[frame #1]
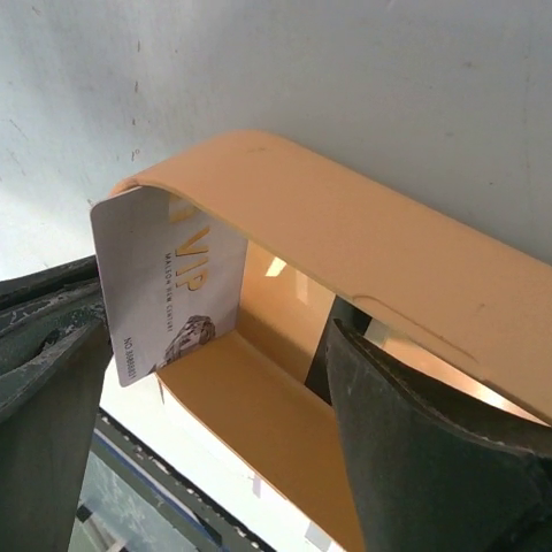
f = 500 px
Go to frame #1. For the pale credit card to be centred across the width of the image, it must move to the right.
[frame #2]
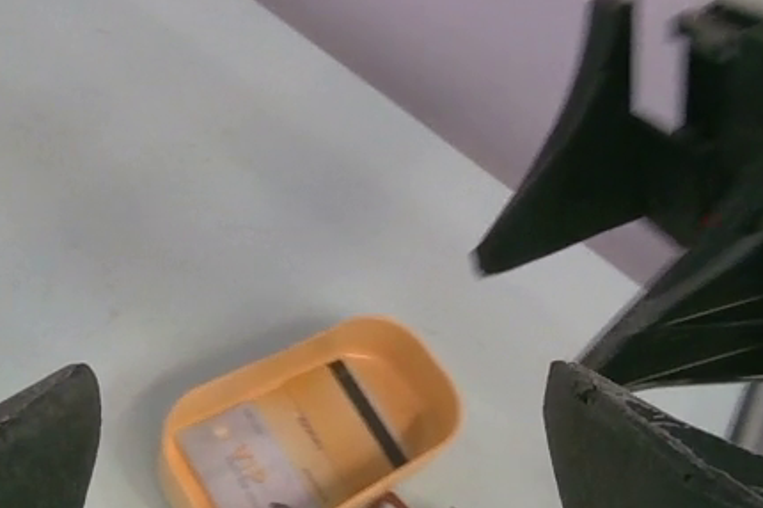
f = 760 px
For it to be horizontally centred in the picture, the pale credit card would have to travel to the right.
